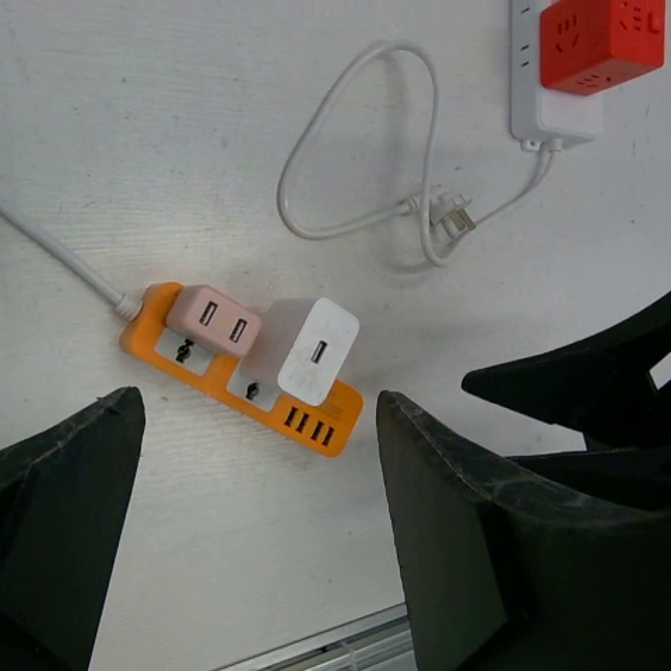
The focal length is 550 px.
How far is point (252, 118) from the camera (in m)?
0.360
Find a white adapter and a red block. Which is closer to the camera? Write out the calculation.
White adapter: at (308, 334), depth ≈ 28.9 cm
Red block: at (600, 45), depth ≈ 38.0 cm
Depths: 28.9 < 38.0
Closer: white adapter
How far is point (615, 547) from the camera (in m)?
0.046
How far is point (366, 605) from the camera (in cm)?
42.1
